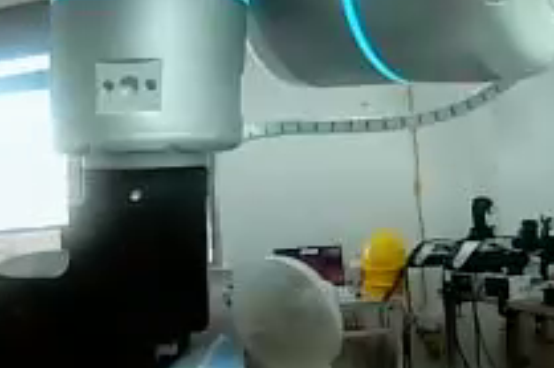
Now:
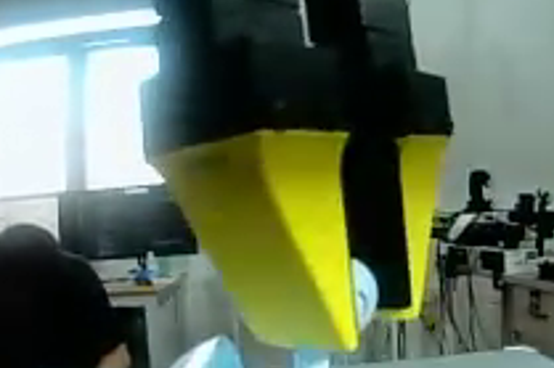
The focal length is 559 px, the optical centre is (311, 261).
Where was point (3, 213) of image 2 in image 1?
[7, 245]
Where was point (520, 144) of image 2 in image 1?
[521, 168]
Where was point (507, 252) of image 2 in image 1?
[511, 278]
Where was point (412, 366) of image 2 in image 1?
out of view
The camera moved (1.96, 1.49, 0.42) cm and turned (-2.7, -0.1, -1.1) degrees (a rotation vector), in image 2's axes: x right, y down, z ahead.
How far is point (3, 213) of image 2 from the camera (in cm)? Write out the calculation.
Match in image 1: (7, 245)
Lens distortion: too large to triangulate
Depth by eye ≈ 234.4 cm
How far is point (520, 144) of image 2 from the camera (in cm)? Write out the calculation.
Match in image 1: (521, 168)
Lens distortion: too large to triangulate
Depth by eye ≈ 280.9 cm
